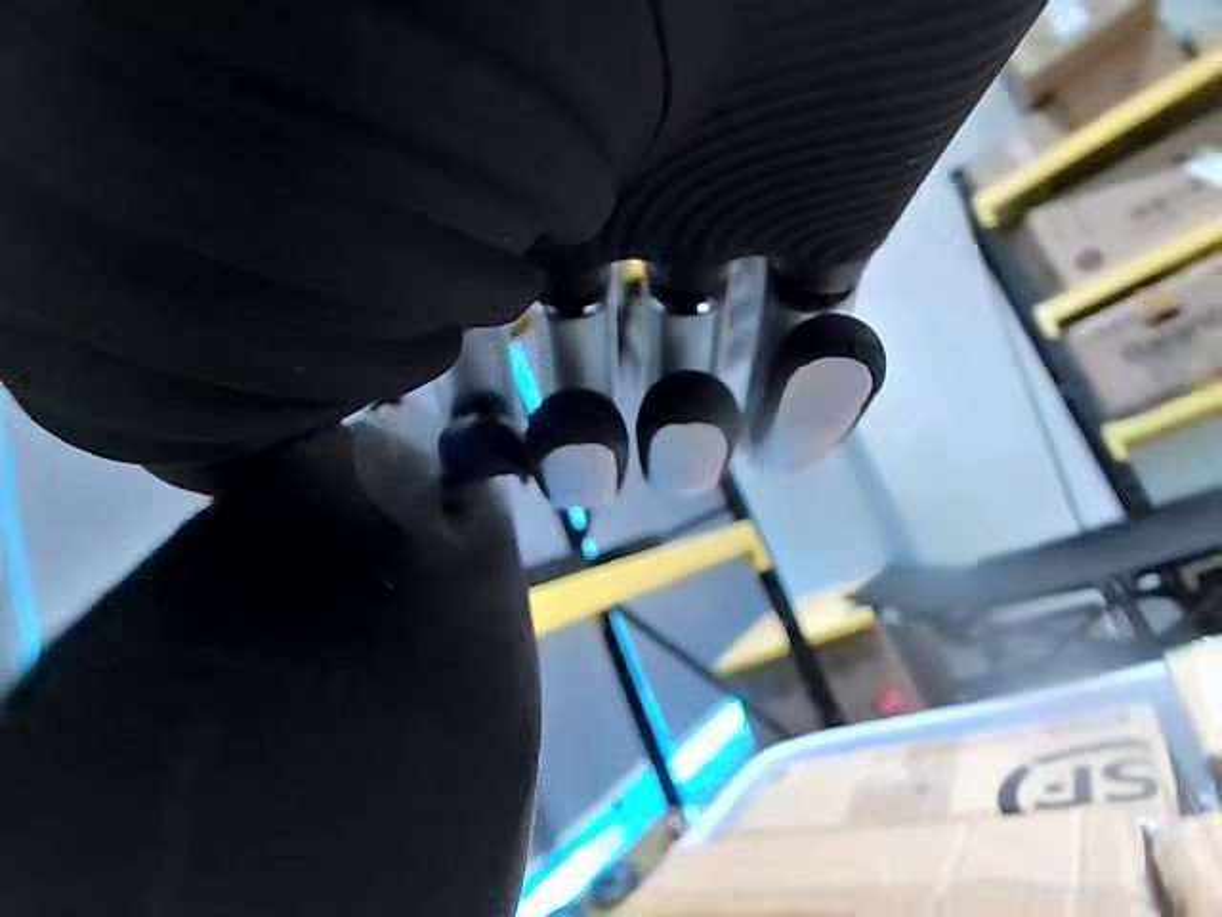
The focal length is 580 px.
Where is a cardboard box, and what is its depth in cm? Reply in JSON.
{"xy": [1100, 759], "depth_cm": 29.4}
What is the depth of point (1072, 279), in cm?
123.2
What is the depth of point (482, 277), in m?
0.07
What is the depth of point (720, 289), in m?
0.10
